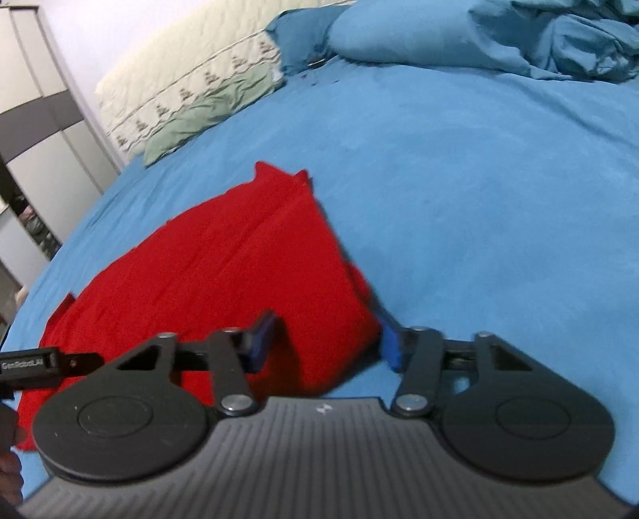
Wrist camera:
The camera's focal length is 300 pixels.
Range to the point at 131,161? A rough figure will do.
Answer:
about 1.28 m
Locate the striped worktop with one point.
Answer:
no striped worktop visible
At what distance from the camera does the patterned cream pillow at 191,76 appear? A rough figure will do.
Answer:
about 1.13 m
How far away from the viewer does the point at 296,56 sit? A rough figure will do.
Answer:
about 1.05 m
